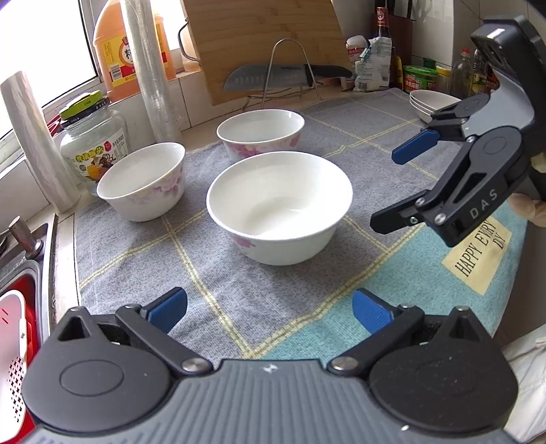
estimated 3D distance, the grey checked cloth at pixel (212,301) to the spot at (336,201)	124mm
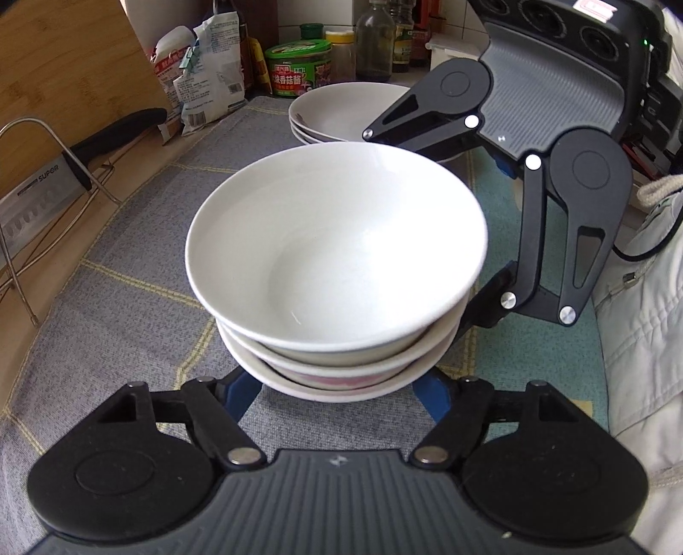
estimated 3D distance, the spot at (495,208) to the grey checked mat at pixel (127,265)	323mm
